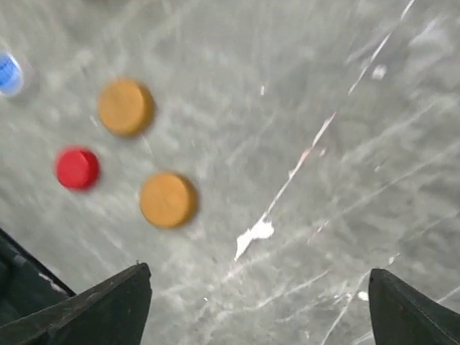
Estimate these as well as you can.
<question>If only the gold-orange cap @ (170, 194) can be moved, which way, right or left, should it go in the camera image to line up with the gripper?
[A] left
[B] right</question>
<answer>B</answer>
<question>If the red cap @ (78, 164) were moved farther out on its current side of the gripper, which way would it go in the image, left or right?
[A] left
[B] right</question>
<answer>A</answer>
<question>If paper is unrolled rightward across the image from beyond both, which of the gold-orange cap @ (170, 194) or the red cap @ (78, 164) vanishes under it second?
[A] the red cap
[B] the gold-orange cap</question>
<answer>B</answer>
